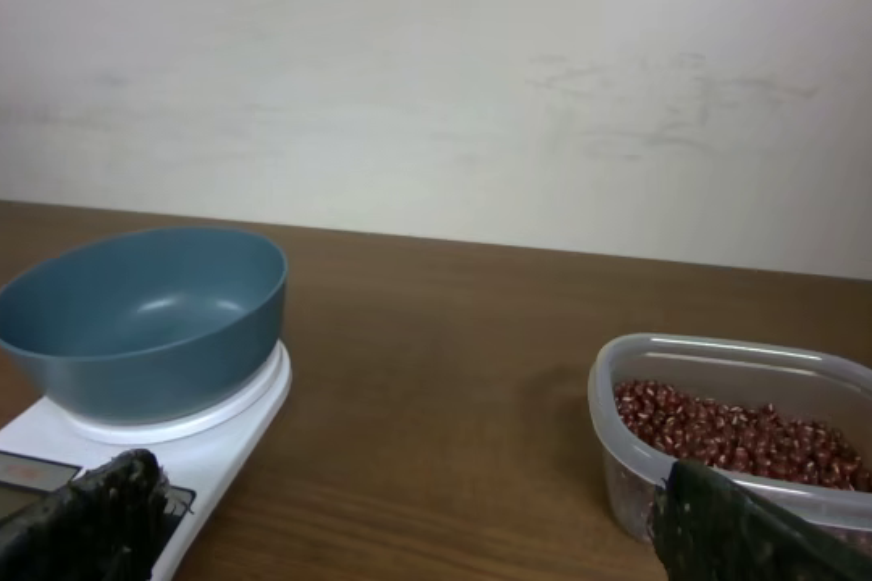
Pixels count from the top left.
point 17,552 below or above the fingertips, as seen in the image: Below.
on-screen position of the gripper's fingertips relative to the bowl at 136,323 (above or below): Below.
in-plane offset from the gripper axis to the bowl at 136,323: Left: 20.9 cm and down: 11.2 cm.
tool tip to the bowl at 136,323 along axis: 26.7 cm.
